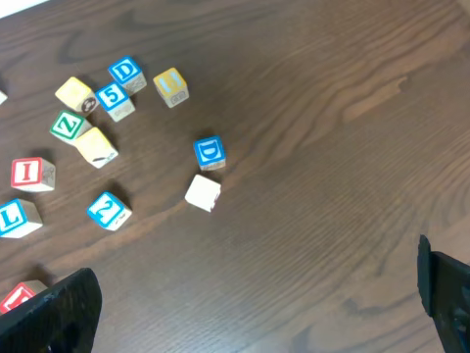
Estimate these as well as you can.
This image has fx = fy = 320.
(1) How big a vertical shift, in the end effector's frame, aims the gripper at the pale yellow-faced cube located at [171, 87] in mm?
Solution: Looks like 7mm up.
(2) Do we move right or left to line up with the pale yellow-faced cube located at [171, 87]?
Solution: From what I can see, left.
(3) you're the gripper. is the blue-faced cube located at [109, 211] less than 100mm from your fingertips?
Solution: no
(4) how far in front of the tool tip is the pale yellow-faced cube located at [171, 87], along the approach
Give it in mm.
Solution: 327mm more.
